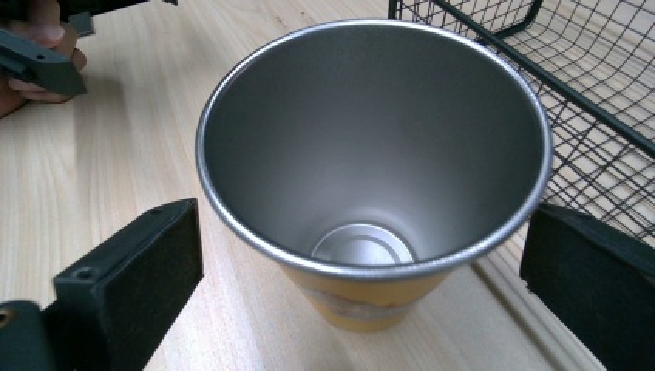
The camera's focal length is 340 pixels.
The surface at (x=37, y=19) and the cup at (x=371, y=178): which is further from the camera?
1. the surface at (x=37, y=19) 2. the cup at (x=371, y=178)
1
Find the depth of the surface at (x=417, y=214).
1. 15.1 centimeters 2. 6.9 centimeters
1
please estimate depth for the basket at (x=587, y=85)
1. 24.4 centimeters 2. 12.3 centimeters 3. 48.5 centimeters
1
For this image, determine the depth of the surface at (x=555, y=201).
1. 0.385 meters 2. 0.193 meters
2
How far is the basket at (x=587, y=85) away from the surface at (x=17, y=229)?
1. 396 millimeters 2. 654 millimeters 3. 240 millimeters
1
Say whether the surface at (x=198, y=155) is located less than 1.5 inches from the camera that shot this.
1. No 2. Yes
1
